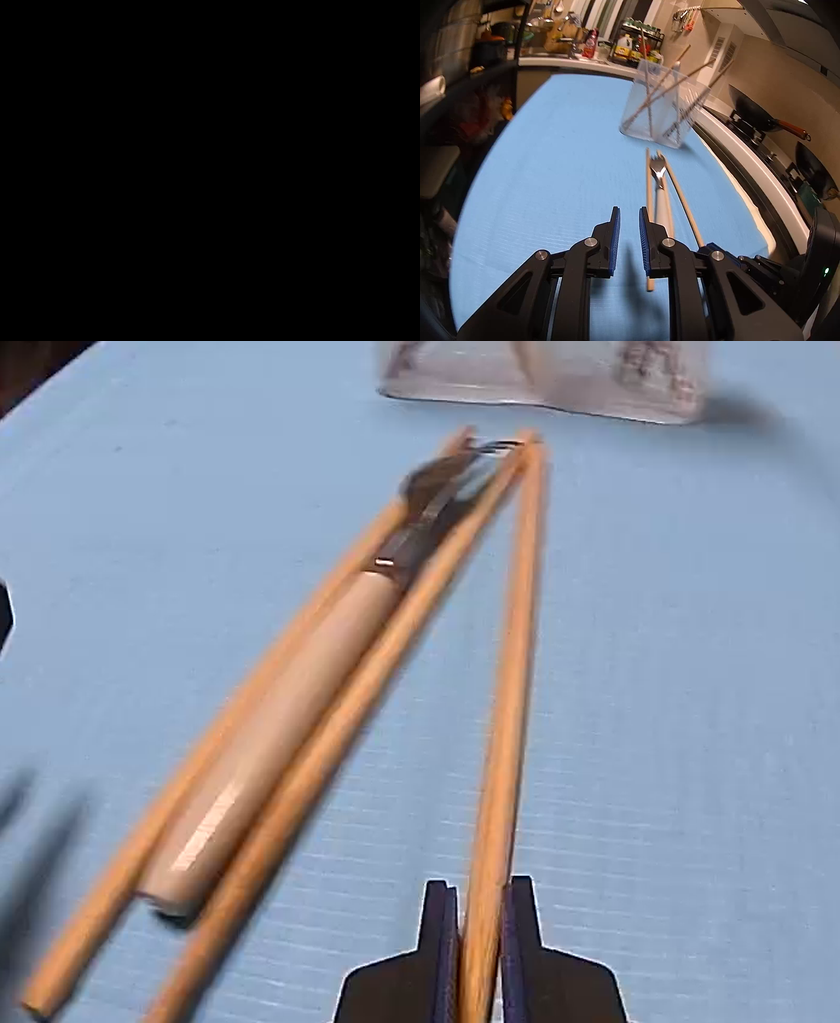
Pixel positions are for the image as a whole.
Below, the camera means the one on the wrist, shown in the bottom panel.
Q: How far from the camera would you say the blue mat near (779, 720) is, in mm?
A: 159 millimetres.
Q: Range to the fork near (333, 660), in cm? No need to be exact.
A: 17 centimetres.
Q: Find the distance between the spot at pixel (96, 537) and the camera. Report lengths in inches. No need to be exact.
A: 10 inches.
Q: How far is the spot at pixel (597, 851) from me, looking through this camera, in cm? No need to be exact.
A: 14 centimetres.
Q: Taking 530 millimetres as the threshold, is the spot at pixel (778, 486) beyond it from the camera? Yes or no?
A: No.
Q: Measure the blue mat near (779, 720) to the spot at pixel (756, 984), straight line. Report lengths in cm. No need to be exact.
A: 7 centimetres.
